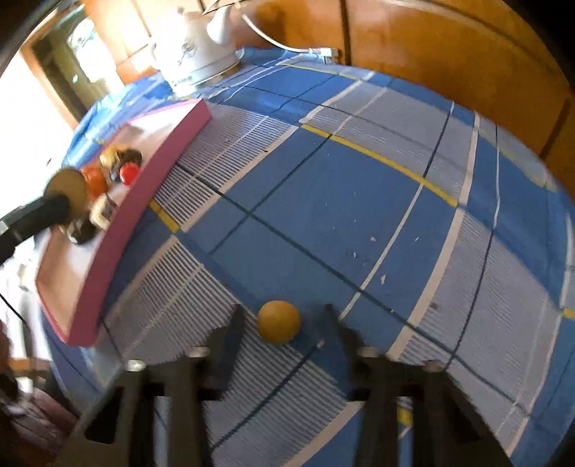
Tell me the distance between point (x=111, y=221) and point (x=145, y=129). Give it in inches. 9.0
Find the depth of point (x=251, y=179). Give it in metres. 0.179
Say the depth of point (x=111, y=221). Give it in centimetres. 14.4
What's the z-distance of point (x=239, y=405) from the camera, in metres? 0.107
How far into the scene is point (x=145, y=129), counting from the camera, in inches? 10.6
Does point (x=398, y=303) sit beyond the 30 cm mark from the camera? nope
